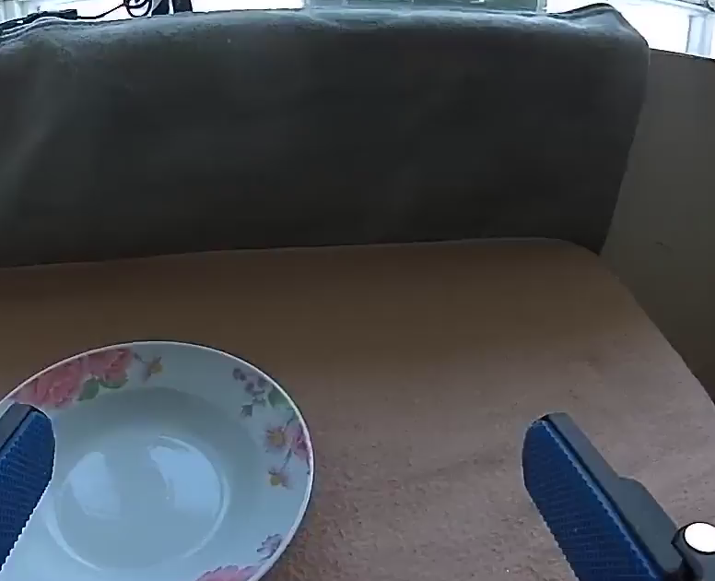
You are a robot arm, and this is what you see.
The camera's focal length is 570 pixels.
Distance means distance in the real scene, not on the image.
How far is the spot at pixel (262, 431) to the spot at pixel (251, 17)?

They're about 25.8 cm apart.

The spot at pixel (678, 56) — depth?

About 38.8 cm from the camera.

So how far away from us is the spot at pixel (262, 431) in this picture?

The camera is 28.0 cm from the spot at pixel (262, 431).

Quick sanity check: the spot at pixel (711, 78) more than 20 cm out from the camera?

yes

